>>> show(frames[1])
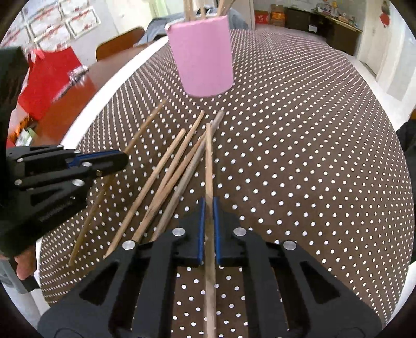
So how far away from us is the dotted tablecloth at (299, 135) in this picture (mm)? 163 millimetres.
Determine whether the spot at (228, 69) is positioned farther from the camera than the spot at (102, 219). Yes.
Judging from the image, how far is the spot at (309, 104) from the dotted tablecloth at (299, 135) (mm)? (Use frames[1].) 68 millimetres.
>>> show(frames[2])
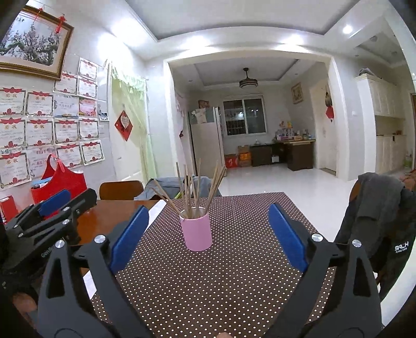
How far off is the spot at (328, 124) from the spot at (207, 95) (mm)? 3617 millimetres.
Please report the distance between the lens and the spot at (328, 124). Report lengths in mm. 2839 millimetres.
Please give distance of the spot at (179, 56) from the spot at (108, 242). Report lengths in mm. 2772 millimetres.
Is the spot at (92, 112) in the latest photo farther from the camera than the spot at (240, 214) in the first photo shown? Yes.
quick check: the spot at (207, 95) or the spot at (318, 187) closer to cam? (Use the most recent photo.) The spot at (318, 187).
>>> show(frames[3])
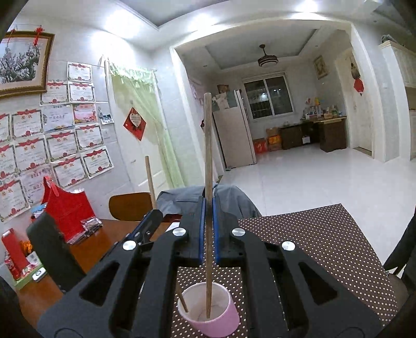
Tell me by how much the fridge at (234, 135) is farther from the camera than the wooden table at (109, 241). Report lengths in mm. 2971 millimetres.
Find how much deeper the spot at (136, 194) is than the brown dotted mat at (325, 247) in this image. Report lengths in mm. 623 millimetres.
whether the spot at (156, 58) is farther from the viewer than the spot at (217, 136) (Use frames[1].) Yes.
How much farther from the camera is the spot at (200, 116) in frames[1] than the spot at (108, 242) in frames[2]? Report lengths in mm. 126 millimetres.
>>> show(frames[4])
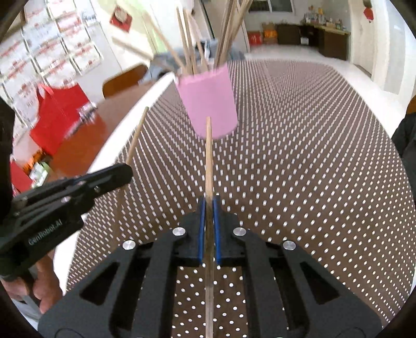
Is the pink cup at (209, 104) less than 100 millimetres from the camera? No.
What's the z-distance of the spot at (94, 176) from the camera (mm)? 107 millimetres.
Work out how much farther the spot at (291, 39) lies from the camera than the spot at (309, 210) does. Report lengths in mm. 2600 millimetres.
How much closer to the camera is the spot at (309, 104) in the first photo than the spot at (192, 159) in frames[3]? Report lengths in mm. 2066 millimetres.
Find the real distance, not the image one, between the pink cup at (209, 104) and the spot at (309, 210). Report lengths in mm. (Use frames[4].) 186 millimetres.
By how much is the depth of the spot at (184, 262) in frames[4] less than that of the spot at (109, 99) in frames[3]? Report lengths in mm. 1171 millimetres.
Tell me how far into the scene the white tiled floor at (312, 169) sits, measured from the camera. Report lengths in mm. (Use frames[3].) 2347 millimetres.
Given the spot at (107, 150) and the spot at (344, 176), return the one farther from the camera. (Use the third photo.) The spot at (344, 176).
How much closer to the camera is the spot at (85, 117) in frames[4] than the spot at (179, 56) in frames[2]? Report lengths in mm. 1546 millimetres.
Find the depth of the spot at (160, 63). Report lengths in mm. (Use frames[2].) 2243 millimetres.
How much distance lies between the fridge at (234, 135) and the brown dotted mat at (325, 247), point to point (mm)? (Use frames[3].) 3344 millimetres.
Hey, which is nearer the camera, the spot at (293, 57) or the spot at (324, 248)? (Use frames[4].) The spot at (324, 248).
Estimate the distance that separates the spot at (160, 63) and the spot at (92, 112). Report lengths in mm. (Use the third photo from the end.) 1603 millimetres.
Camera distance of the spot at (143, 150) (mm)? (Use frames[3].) 1804 millimetres.
